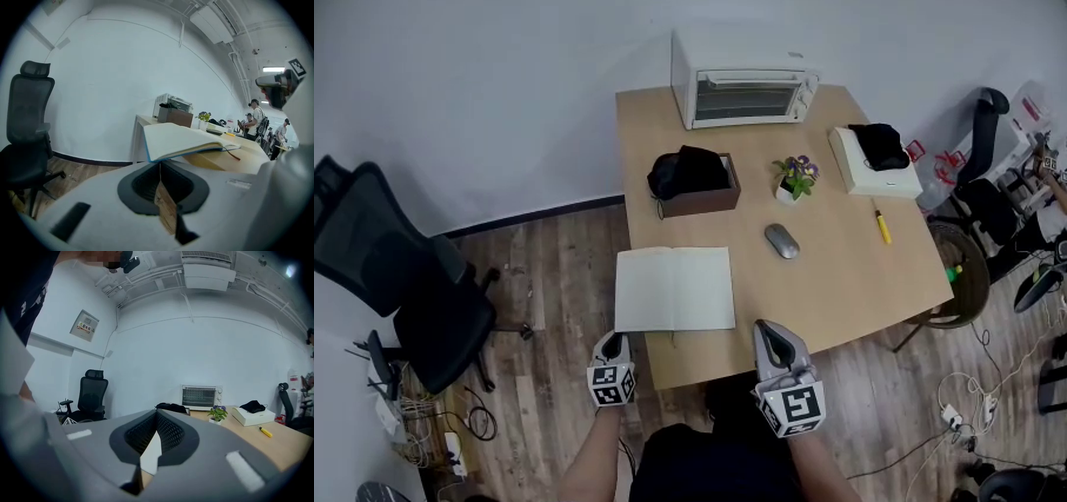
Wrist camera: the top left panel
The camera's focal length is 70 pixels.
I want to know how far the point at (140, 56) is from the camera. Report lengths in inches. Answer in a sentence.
The distance from the camera to the point at (140, 56) is 28.0in.

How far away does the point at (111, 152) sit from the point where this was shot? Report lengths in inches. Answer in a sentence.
Along the camera's viewing axis, the point at (111, 152) is 32.0in out.

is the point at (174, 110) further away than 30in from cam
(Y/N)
N

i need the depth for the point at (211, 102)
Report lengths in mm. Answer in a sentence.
The estimated depth of the point at (211, 102) from the camera is 1423mm.

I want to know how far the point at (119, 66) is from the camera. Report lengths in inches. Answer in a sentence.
From the viewpoint of this photo, the point at (119, 66) is 25.5in away.

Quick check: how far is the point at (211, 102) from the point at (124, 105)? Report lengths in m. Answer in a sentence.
Measured in 3D, the distance from the point at (211, 102) to the point at (124, 105) is 1.735m.

